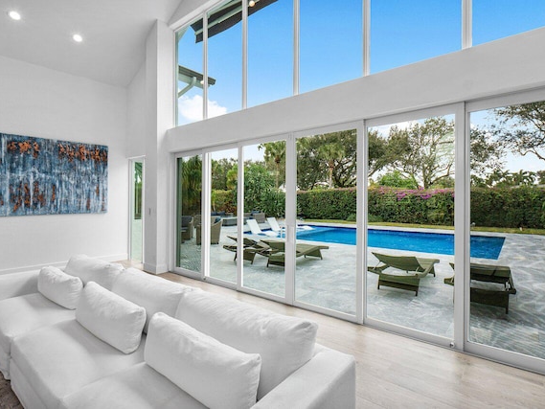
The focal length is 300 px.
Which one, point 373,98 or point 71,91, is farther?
point 71,91

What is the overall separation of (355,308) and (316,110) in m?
2.26

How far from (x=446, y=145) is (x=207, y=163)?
353cm

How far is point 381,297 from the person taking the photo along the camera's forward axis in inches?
122

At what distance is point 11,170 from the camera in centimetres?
513

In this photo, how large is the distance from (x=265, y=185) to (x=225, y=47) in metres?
2.42

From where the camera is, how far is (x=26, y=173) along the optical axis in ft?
17.3

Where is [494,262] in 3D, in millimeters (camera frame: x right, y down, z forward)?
(1858, 488, 2462)

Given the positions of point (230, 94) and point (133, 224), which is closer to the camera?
point (230, 94)

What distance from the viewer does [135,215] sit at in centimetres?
659

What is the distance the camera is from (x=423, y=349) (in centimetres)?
262

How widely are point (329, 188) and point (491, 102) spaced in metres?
1.71

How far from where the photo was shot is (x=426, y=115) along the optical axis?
282 centimetres

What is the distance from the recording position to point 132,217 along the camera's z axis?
6587mm

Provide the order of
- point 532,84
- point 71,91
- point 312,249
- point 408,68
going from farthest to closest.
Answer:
point 71,91, point 312,249, point 408,68, point 532,84

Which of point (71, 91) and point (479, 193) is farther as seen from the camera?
point (71, 91)

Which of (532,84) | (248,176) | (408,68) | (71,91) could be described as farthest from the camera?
(71,91)

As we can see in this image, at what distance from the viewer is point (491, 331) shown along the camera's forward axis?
2.44m

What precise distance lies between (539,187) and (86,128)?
6877 mm

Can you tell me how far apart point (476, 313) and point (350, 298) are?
1.19 m

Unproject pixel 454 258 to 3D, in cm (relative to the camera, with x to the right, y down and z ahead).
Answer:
(162, 48, 264)

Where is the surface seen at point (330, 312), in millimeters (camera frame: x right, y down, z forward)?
(667, 1227, 3429)

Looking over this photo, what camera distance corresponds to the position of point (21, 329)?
7.26 ft
